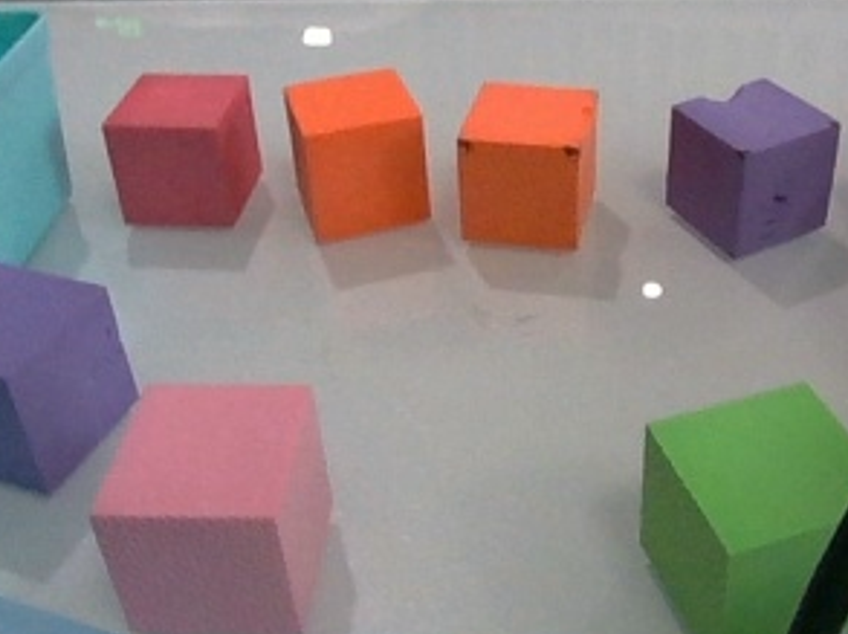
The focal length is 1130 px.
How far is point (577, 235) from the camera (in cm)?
57.6
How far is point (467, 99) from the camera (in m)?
0.567
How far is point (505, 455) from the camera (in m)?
0.477
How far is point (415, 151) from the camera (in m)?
0.571
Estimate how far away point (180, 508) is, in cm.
35.5
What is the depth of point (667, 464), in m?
0.372
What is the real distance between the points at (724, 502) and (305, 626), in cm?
14.7
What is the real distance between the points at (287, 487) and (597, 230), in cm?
28.1
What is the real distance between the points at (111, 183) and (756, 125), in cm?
33.7
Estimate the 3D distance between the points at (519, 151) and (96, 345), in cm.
21.3
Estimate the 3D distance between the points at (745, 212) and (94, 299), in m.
0.302
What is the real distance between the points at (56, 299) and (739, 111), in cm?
32.7
